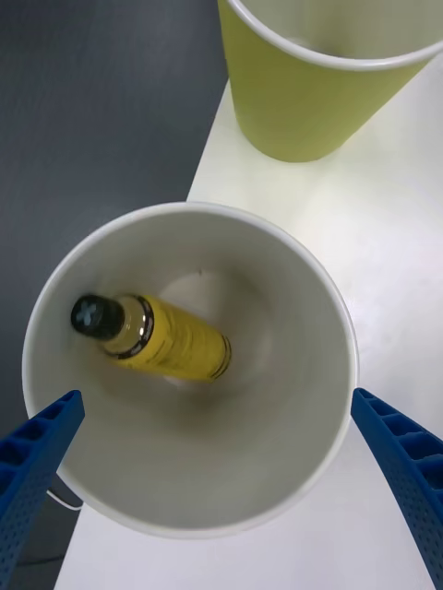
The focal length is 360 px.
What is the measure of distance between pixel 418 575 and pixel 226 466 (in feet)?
1.168

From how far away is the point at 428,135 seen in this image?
0.449 meters

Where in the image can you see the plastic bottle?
[153,333]

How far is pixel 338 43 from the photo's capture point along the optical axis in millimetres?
440

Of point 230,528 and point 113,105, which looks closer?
point 230,528

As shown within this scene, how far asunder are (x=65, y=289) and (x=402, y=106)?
0.457 metres

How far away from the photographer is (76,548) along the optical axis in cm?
44.9

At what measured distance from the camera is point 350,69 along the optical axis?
226 mm

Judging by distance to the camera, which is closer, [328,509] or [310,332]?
[310,332]

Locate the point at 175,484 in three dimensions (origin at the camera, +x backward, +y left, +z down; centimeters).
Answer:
(-26.5, 3.2, 13.8)

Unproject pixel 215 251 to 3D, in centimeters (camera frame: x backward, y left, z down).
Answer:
(-34.8, 0.4, -4.4)

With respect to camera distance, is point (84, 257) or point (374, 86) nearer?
point (84, 257)

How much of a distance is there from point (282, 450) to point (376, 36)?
0.422 meters

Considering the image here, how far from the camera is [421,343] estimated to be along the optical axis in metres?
0.447

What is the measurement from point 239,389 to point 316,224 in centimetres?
22.3

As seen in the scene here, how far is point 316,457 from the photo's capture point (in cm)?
22.9

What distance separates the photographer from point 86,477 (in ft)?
0.767

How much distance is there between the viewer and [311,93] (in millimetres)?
268
